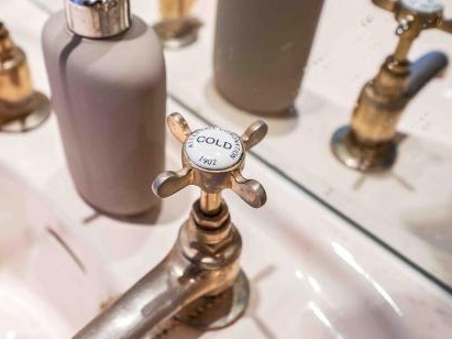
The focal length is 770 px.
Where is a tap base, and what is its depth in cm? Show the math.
Location: (218, 307)
Edges: (185, 324), (249, 291)
Span in pixels = sqrt((249 - 185)**2 + (324 - 291)**2) = 72 px
Real span ~ 4.1 cm
Distance from the camera = focal length * real span / span in pixels = 770 * 4.1 / 72 = 43.8 cm
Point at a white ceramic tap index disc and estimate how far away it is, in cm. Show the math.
Location: (213, 149)
Edges: (185, 146), (242, 151)
Span in pixels = sqrt((242 - 185)**2 + (151 - 146)**2) = 57 px
Real span ~ 2.7 cm
Distance from the camera = focal length * real span / span in pixels = 770 * 2.7 / 57 = 36.5 cm
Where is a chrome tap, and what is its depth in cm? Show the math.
Location: (195, 241)
Edges: (142, 336), (256, 122)
Span in pixels = sqrt((256 - 142)**2 + (336 - 122)**2) = 242 px
Real span ~ 12.6 cm
Distance from the camera = focal length * real span / span in pixels = 770 * 12.6 / 242 = 40.1 cm
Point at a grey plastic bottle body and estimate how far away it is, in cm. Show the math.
Location: (110, 113)
Edges: (62, 12), (128, 215)
Span in pixels = sqrt((128 - 62)**2 + (215 - 12)**2) = 213 px
Real span ~ 11.7 cm
Distance from the camera = focal length * real span / span in pixels = 770 * 11.7 / 213 = 42.3 cm
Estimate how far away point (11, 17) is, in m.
0.623
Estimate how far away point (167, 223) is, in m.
0.483
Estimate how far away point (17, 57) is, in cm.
52.7
